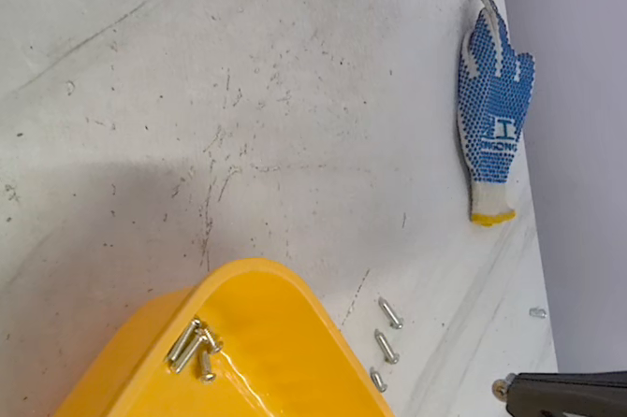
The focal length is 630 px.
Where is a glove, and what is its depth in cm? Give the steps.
Location: (490, 69)
Edge pixels: (487, 226), (499, 13)
Size in pixels = √((499 - 487)² + (226 - 13)²) = 213 px
Physical size ≈ 18.1 cm
Depth = focal length × physical size / size in pixels = 630 × 18.1 / 213 = 53.5 cm
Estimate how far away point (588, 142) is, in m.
0.68
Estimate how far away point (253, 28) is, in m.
0.37
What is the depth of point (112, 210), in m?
0.29
